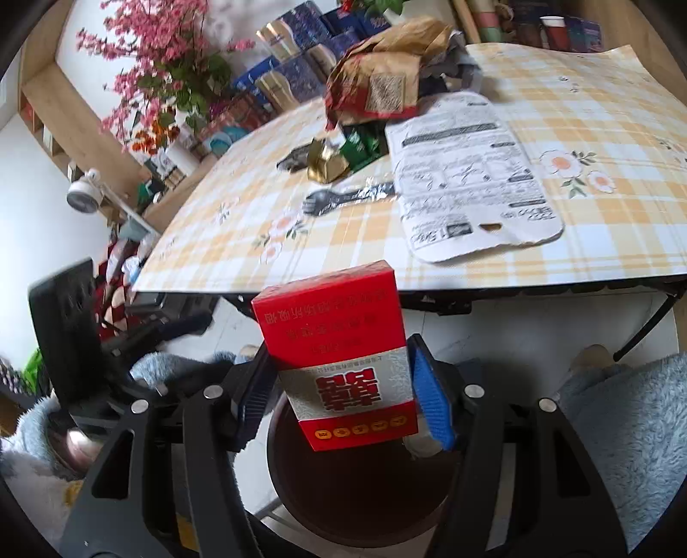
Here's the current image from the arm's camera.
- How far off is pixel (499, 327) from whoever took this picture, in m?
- 0.552 m from the camera.
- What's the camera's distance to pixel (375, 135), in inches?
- The camera is 9.3 in from pixel (375, 135).
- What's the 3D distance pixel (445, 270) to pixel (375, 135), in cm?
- Roughly 16.4 cm.
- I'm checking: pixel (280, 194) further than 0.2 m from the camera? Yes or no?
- yes
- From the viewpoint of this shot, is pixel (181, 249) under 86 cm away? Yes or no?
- yes
